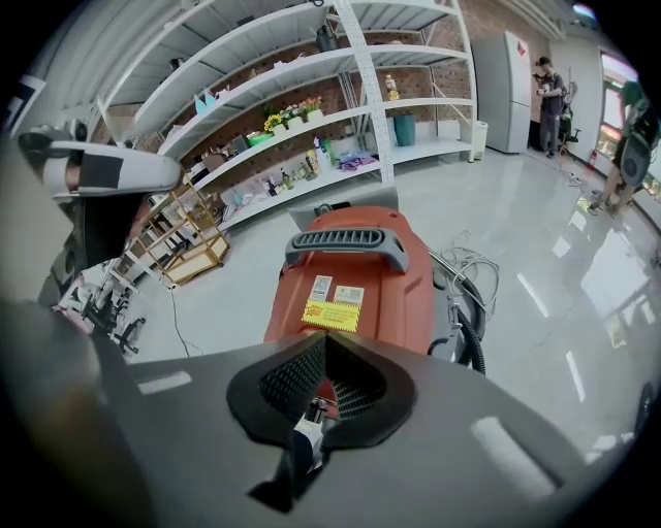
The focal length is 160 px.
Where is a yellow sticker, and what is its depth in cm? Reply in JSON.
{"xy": [331, 315], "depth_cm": 14.5}
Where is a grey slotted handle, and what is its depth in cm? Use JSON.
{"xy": [348, 244], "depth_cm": 14.7}
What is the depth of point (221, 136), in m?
1.092
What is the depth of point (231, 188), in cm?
147.9
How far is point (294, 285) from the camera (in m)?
0.177
